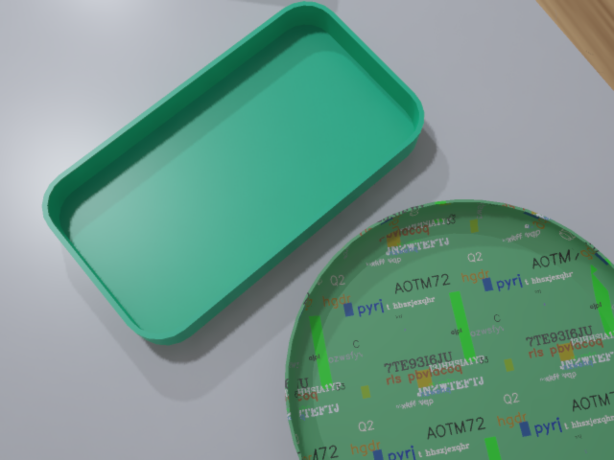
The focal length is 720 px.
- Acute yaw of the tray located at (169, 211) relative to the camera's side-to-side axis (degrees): 41°
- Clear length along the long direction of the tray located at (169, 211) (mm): 144 mm
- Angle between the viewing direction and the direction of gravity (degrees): 17°
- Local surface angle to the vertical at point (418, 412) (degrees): 90°
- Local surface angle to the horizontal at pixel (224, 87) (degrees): 0°
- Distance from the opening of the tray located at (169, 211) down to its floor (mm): 15 mm
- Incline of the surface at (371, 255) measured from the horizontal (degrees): 30°
